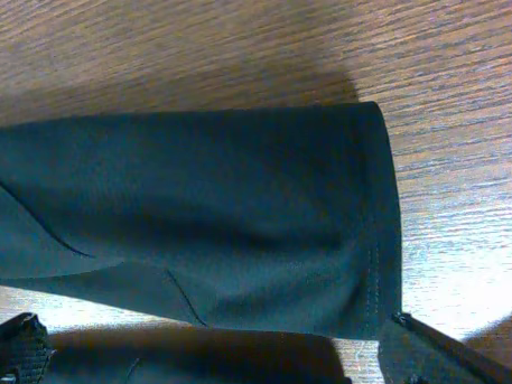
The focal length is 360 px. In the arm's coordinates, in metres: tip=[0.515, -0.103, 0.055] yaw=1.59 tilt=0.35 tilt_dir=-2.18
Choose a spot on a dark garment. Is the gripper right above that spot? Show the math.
Dark garment: pixel (208, 218)
Going straight down, the gripper lands at: (248, 264)
Gap right in the picture ≈ -0.017 m
Gap up in the picture ≈ 0.015 m
Picture right, in the arm's axes = (cos(yaw), sin(yaw)) = (cos(1.59), sin(1.59)) = (-0.019, 1.000)
Picture up, in the arm's axes = (-sin(yaw), cos(yaw)) = (-1.000, -0.019)
Move = gap right * picture right + gap up * picture up = -0.017 * (-0.019, 1.000) + 0.015 * (-1.000, -0.019) = (-0.015, -0.017) m
Goal = tip + move = (0.515, -0.103) + (-0.015, -0.017) = (0.500, -0.120) m
Distance to move = sqrt((-0.015)^2 + (-0.017)^2) = 0.023 m
Lined up (within 0.02 m)? 0.023 >= 0.02, so no
